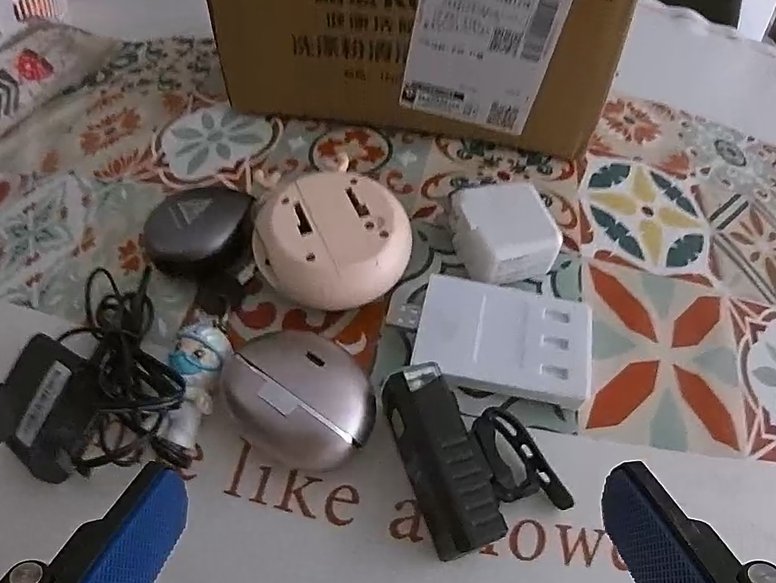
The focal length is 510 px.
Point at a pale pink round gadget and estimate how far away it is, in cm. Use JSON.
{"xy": [333, 238], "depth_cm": 21.6}
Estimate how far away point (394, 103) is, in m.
0.287
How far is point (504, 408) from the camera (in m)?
0.213
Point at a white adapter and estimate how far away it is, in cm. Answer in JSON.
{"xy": [499, 339], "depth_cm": 21.2}
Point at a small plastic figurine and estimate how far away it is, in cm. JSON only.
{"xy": [200, 354], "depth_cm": 19.5}
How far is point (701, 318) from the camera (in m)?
0.240
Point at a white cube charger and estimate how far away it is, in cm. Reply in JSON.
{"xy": [508, 238], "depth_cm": 22.6}
